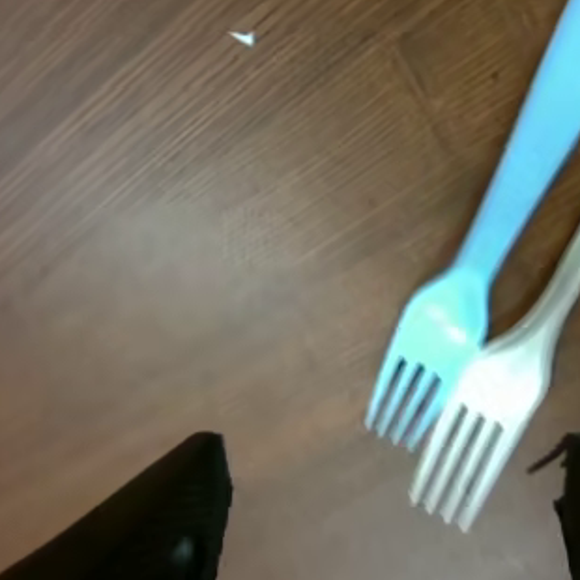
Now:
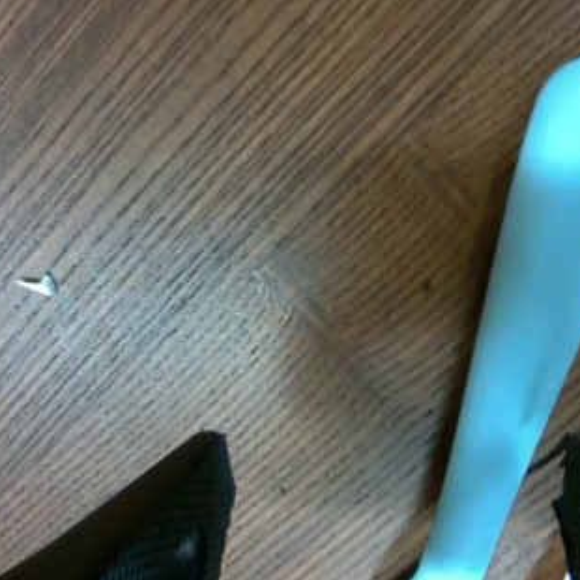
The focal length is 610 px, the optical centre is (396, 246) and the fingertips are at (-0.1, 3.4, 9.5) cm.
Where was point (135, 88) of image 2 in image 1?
out of view
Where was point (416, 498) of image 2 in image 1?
[460, 219]
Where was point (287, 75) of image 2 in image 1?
out of view
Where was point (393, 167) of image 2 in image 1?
out of view
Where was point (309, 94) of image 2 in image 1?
out of view
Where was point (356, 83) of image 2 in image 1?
out of view
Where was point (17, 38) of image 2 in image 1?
out of view
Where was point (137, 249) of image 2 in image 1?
[312, 24]
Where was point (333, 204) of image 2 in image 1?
[444, 13]
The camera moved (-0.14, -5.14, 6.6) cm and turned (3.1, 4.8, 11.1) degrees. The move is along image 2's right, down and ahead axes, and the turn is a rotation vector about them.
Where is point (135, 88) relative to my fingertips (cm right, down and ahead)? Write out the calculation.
In image 1: out of view, so can't triangulate
Estimated depth ≈ 11.6 cm
Right of the camera = (x − centre x) × depth ÷ focal length = (135 − 396) × 11.6 ÷ 610 = -5.0 cm
Down from the camera = (y − centre y) × depth ÷ focal length = (88 − 246) × 11.6 ÷ 610 = -3.0 cm
Offset = (right, down, depth) − fingertips = (-5.0, -3.0, 11.6) − (-0.1, 3.4, 9.5) = (-4.9, -6.4, 2.1) cm
Would the fingertips close on that exact spot? no
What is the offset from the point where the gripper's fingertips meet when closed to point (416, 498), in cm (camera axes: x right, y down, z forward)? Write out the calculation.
In image 1: (460, 219)
Lens distortion: small
Corrected for the turn = (460, 219) rotated by (-3.1, -4.8, -11.1) degrees = (406, 245)
Disparity in y = 245 − 498 = -253 px
Pixels from centre = 245 − 246 = -1 px
Depth = (focal length × move down − pixels from centre × move ahead) ÷ disparity = (610 × (-5.14) − (-1) × 6.6) ÷ (-253) = (-3135.4 − (-6.6)) ÷ (-253) = -3128.8 ÷ (-253) = 12.4 cm
Right of the camera = (x − centre x) × depth ÷ focal length = (416 − 396) × 12.4 ÷ 610 = 0.4 cm
Down from the camera = (y − centre y) × depth ÷ focal length = (498 − 246) × 12.4 ÷ 610 = 5.1 cm
Offset = (right, down, depth) − fingertips = (0.4, 5.1, 12.4) − (-0.1, 3.4, 9.5) = (0.5, 1.7, 2.9) cm
Would the fingertips close on that exact spot? no
